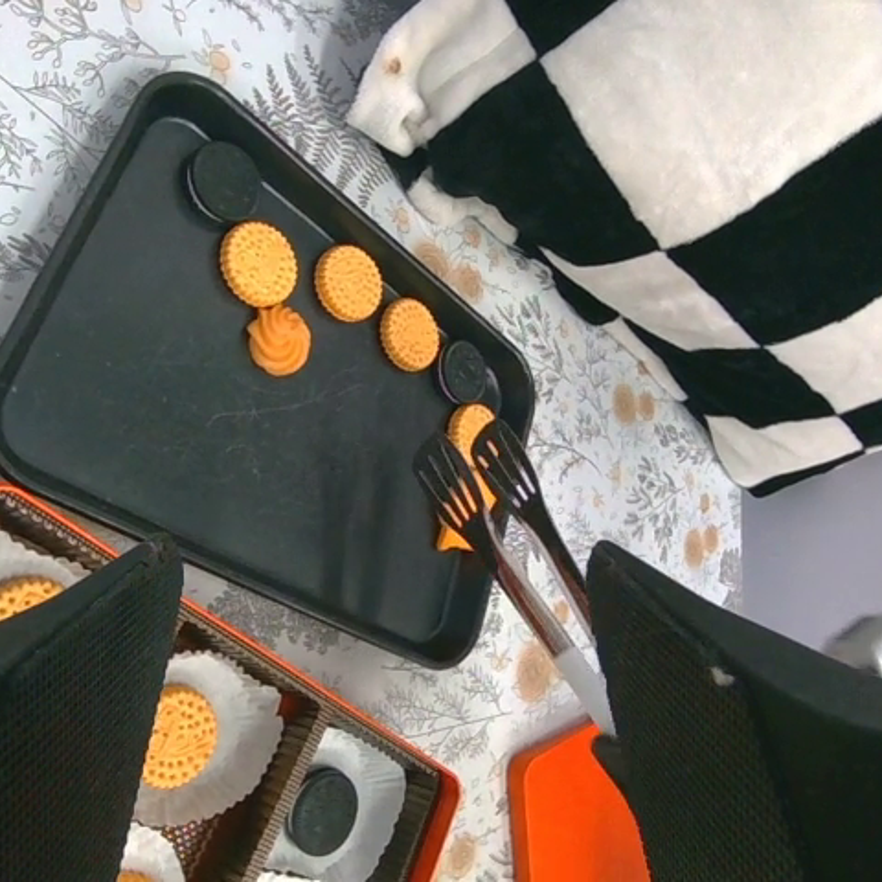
**Question:** Does moving the orange cookie at <254, 248> to the image centre require decreasing its x-coordinate?
a: yes
b: no
**Answer:** b: no

**Question:** Would panning the wrist camera slightly left bring the orange box at <22, 509> nearer the image centre?
a: yes
b: no
**Answer:** a: yes

